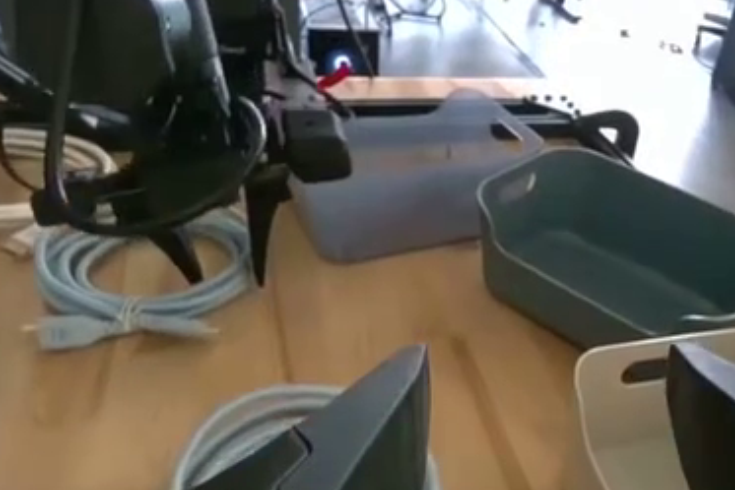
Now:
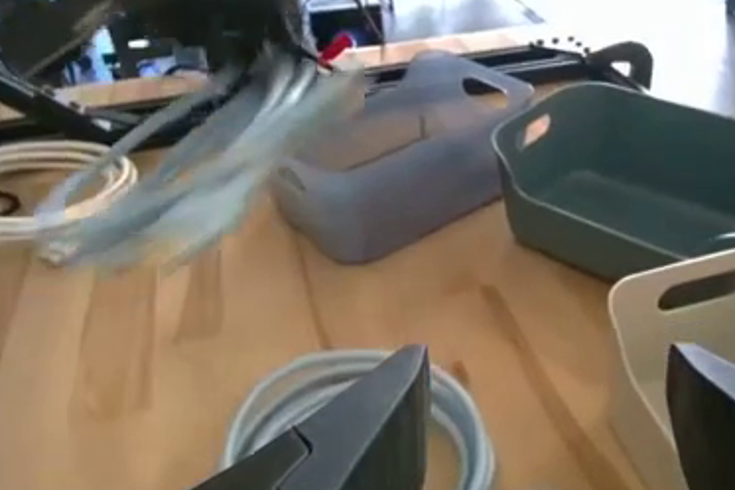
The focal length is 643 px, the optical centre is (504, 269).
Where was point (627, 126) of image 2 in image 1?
[608, 195]
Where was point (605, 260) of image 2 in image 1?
[576, 325]
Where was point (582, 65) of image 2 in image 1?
[570, 126]
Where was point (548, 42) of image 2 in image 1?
[541, 98]
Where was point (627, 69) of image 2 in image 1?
[614, 136]
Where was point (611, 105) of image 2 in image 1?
[595, 173]
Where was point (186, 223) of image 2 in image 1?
moved
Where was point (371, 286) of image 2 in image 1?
[341, 320]
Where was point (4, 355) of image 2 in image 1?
out of view
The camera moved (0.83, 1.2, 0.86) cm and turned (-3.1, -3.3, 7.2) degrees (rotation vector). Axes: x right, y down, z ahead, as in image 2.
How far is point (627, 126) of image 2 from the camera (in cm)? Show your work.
Match in image 1: (608, 195)
Lens distortion: small
Without the rotation = (608, 195) rotated by (3.1, 3.3, -7.2) degrees = (635, 143)
Disparity in y = 143 − 126 = 17 px
Pixels from centre = 143 − 269 = -126 px
Depth = (focal length × move down − pixels from centre × move ahead) / disparity = (643 × 1.2 − (-126) × 0.86) / 17 = (771.6 − (-108.36)) / 17 = 879.96 / 17 = 51.8 cm
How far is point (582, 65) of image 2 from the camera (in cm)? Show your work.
Match in image 1: (570, 126)
Lens distortion: small
Without the rotation = (570, 126) rotated by (3.1, 3.3, -7.2) degrees = (588, 78)
Disparity in y = 78 − 65 = 13 px
Pixels from centre = 78 − 269 = -191 px
Depth = (focal length × move down − pixels from centre × move ahead) / disparity = (643 × 1.2 − (-191) × 0.86) / 13 = (771.6 − (-164.26)) / 13 = 935.86 / 13 = 72.0 cm
